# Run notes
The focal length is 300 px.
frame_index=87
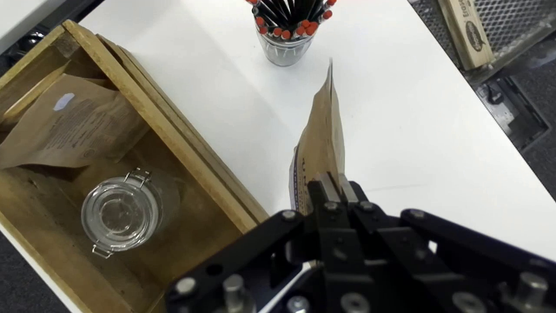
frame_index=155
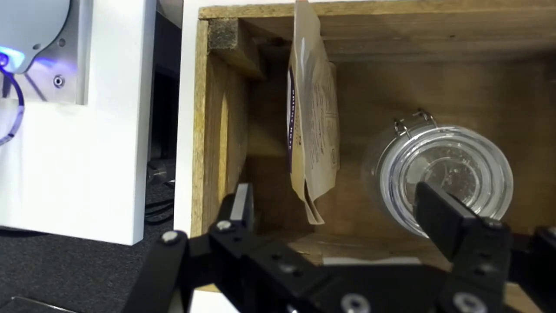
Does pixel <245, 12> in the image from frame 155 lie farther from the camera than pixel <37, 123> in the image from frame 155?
No.

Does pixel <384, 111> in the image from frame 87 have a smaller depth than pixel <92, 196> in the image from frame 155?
No.

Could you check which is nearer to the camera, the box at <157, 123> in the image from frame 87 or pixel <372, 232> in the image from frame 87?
pixel <372, 232> in the image from frame 87

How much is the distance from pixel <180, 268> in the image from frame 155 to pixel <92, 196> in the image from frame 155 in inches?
14.2

